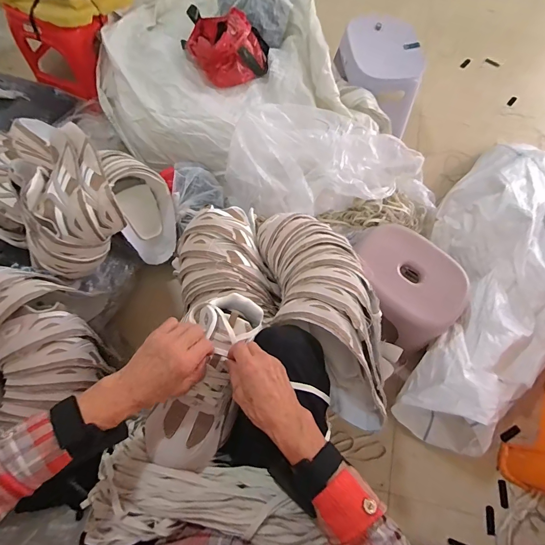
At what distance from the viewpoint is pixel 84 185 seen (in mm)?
639

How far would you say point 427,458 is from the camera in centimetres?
80.0

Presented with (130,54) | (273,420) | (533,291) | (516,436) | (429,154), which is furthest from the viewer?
(429,154)

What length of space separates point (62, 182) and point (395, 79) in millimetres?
928

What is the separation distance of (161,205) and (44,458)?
682mm

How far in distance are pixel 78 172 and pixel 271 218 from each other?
0.400 meters

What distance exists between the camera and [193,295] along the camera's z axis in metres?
0.626

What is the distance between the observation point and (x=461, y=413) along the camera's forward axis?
2.084 feet

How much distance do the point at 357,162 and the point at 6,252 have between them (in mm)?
871

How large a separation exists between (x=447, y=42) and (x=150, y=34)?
1.217m

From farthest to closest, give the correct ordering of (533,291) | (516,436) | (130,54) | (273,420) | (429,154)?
(429,154), (130,54), (516,436), (533,291), (273,420)

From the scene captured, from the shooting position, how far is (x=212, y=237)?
638 mm

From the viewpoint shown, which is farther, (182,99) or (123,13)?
(123,13)

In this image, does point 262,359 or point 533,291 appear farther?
point 533,291

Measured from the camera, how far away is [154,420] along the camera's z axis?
42.6cm

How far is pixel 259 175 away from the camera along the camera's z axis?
794mm

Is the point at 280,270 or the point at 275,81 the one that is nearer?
the point at 280,270

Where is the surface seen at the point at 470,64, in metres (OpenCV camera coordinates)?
(0.807, -0.847, 1.317)

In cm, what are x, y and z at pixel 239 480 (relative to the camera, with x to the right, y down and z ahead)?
(-4.1, 26.2, 40.9)

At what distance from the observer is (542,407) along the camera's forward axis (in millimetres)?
799

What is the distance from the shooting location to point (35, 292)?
60.7 cm

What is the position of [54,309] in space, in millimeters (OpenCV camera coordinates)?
(-442, 75, 656)

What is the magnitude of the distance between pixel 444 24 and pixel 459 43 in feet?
0.581
